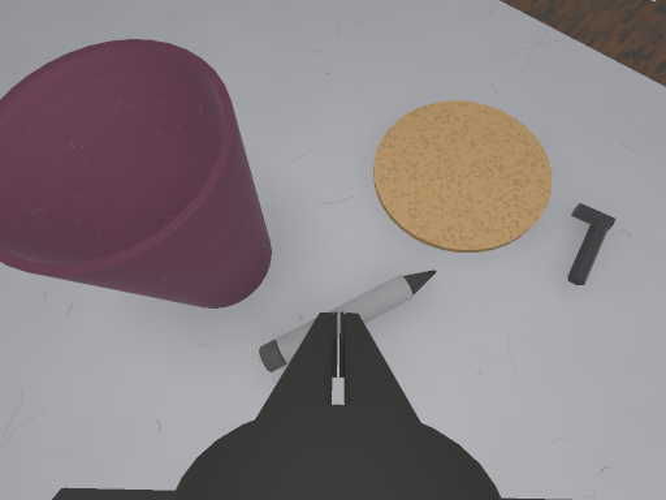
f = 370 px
[request] Is the separation between the spot at pixel <288, 26> and the camera under 40 centimetres? True or false?
[reply] true
[request] I'm checking: the spot at pixel <406, 262> further than 50 centimetres from the camera? True or false?
[reply] false
[request] Compute the depth of the spot at pixel <549, 160> in camera coordinates. Give it in centimetres.
[reply] 20.9 centimetres
[request] What is the true 3D distance from the cup located at <129, 176> to the hex key located at <589, 241>? Give it in centimetres.
[reply] 22.2 centimetres
[request] What depth would a depth sensor at the camera report for the marker located at <363, 305>? Give it in centimetres.
[reply] 17.4 centimetres
